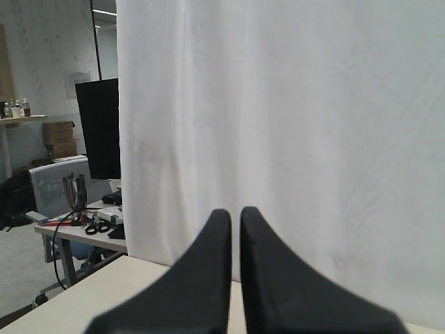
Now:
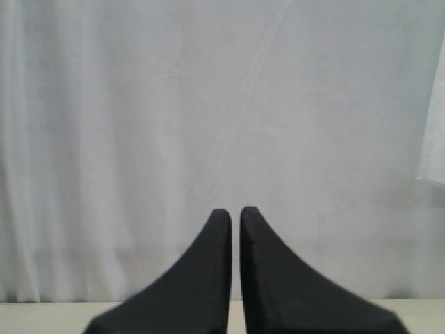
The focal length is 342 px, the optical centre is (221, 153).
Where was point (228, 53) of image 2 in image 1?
[411, 45]
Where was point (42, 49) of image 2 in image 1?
[208, 48]
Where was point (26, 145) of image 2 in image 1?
[192, 137]
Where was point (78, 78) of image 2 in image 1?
[238, 76]
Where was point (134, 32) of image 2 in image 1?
[298, 26]
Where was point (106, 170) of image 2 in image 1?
[260, 167]
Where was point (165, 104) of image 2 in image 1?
[326, 105]
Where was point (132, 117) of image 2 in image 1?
[289, 117]
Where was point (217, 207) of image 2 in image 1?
[378, 220]
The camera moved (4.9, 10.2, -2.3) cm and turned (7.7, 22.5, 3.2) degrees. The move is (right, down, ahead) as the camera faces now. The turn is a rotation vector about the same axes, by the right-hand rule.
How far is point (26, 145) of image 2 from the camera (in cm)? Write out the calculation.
Same point in image 1: (192, 137)
Lens distortion: small
Corrected for the turn = (192, 137) rotated by (-7.7, -22.5, -3.2) degrees = (44, 191)
Disparity in y = 191 - 145 = 46 px
Pixels from centre = 191 - 153 = 38 px
Depth = (focal length * move down - pixels from centre * move ahead) / disparity = (342 * 10.2 - 38 * (-2.3)) / 46 = (3488.4 - (-87.4)) / 46 = 3575.8 / 46 = 77.7 cm
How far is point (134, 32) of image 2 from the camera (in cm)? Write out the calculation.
Same point in image 1: (298, 26)
Lens distortion: small
Corrected for the turn = (298, 26) rotated by (-7.7, -22.5, -3.2) degrees = (156, 77)
Disparity in y = 77 - 32 = 45 px
Pixels from centre = 77 - 153 = -76 px
Depth = (focal length * move down - pixels from centre * move ahead) / disparity = (342 * 10.2 - (-76) * (-2.3)) / 45 = (3488.4 - 174.8) / 45 = 3313.6 / 45 = 73.6 cm
